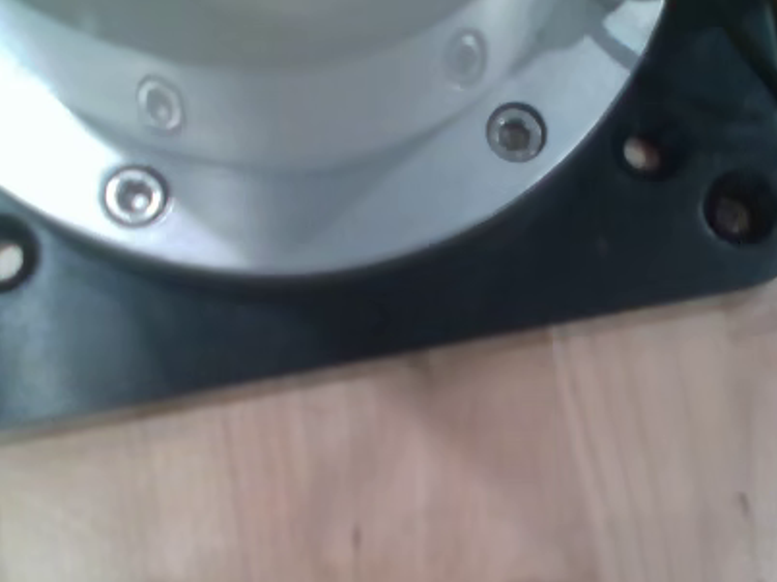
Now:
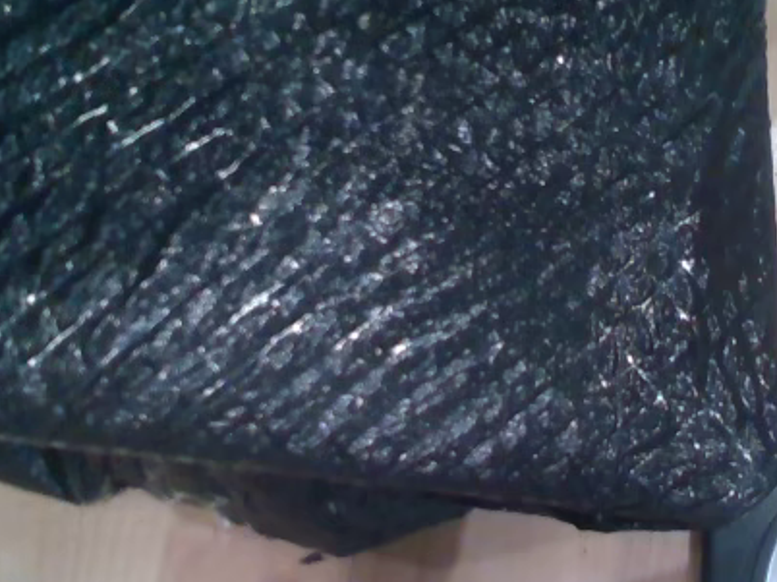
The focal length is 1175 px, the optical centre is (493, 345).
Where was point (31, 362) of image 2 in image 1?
out of view
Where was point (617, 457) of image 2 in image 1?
out of view
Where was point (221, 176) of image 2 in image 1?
out of view
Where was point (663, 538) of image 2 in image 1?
out of view
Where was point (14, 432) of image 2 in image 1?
out of view
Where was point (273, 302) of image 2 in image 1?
out of view
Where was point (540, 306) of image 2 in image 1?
out of view
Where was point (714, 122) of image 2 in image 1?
out of view
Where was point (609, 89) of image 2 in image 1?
out of view
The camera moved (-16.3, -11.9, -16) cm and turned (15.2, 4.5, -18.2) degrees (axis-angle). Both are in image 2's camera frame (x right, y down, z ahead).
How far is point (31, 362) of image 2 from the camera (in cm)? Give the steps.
Same point in image 1: out of view, so can't triangulate
Estimated depth: about 22.2 cm
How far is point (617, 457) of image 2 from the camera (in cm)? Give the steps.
Same point in image 1: out of view, so can't triangulate
Estimated depth: about 24.7 cm
